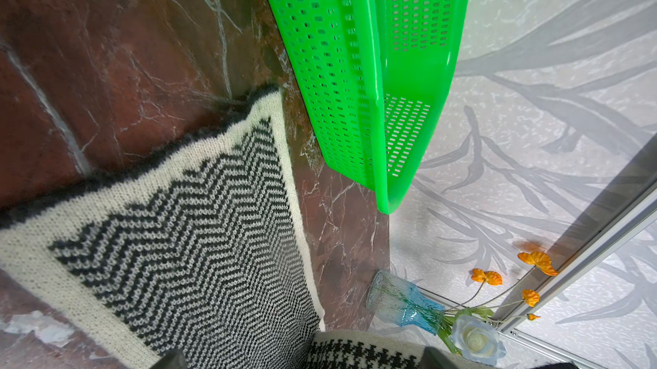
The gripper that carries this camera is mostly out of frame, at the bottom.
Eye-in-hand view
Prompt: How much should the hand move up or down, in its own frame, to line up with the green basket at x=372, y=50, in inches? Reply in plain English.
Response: You'd move 4.1 in up.

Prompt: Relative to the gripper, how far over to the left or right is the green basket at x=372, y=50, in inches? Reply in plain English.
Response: Looks like 1.6 in to the right.

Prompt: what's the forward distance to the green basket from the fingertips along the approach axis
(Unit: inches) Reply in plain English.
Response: Around 4.2 in to go.

